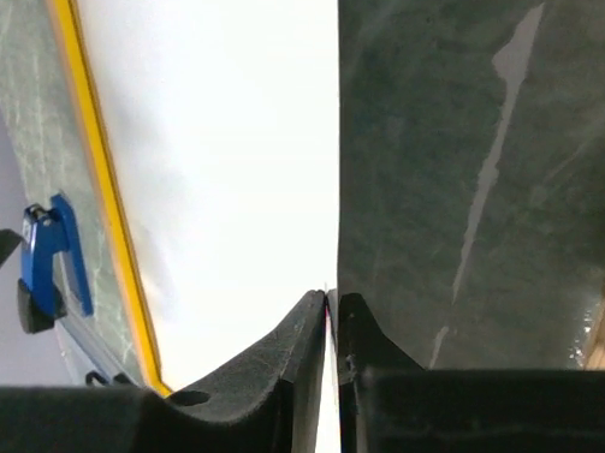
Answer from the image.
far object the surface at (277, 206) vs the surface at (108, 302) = surface at (108, 302)
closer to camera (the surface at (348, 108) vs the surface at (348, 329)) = surface at (348, 329)
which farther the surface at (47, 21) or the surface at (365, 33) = surface at (47, 21)
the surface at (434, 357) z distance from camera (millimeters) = 203
